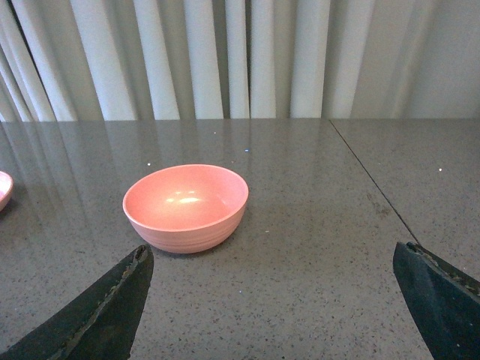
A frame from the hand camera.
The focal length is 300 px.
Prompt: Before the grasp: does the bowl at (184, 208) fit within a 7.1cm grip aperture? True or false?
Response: false

